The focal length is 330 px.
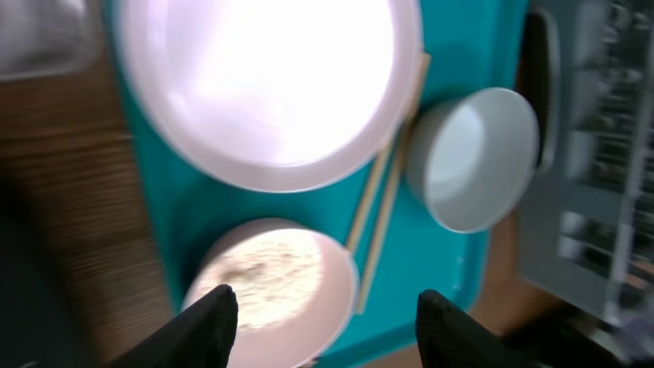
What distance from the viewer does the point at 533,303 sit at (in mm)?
462

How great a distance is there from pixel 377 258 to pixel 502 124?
0.537ft

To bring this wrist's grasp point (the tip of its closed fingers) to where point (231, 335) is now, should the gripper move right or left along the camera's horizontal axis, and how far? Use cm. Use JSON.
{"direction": "left", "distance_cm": 2.6}

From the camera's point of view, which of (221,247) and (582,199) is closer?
(221,247)

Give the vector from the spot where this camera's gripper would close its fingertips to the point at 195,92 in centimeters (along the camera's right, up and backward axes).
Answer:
(-8.0, 9.0, -10.6)

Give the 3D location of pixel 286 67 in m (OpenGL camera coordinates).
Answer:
(-0.028, 0.078, -0.222)

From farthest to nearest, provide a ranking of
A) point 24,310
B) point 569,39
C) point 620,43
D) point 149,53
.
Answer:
point 569,39
point 620,43
point 24,310
point 149,53

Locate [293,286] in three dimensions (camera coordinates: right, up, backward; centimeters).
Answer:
(-2.7, -8.0, -26.3)

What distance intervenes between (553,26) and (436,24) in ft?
0.33

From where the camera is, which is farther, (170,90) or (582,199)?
(582,199)

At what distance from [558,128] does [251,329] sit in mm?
321

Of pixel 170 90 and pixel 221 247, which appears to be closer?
pixel 170 90

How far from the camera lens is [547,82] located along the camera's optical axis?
11.63 inches

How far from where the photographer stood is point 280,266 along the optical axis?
0.26 m

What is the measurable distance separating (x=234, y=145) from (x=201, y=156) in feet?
0.08

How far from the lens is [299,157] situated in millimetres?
245

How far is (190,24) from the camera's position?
0.19 m

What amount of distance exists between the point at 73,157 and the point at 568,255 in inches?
17.35

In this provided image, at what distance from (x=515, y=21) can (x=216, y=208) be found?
285 millimetres

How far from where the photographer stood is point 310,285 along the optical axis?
0.892 feet

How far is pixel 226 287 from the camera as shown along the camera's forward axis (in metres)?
0.09

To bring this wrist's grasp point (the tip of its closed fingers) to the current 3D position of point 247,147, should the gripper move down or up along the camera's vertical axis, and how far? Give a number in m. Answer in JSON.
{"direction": "up", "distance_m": 0.059}

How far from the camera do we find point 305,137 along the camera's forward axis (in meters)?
0.24

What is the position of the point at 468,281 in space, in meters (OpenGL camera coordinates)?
(0.158, -0.109, -0.373)

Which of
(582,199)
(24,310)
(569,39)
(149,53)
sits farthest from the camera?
(582,199)

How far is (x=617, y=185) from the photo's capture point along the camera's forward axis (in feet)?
0.92

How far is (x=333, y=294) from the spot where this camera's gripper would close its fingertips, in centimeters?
18.0
